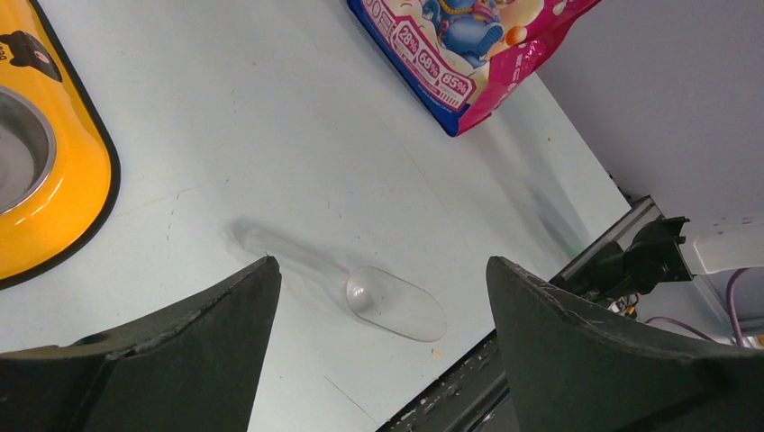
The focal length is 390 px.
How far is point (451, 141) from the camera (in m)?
0.613
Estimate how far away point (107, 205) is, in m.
0.362
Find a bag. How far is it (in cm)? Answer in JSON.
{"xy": [465, 47], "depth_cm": 52.4}
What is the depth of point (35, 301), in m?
0.313
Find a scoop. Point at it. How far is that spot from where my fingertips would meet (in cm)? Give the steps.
Where the fingertips would meet: at (378, 263), depth ≈ 14.9 cm
Scoop: at (386, 301), depth ≈ 45.1 cm
Forward = object depth - fingertip depth = 45.1 - 14.9 = 30.2 cm
Right of the fingertips ≈ 0.4 cm
Down from the fingertips ≈ 8.0 cm
Total distance = √(forward² + right² + down²) = √(30.2² + 0.4² + 8.0²) = 31.2 cm
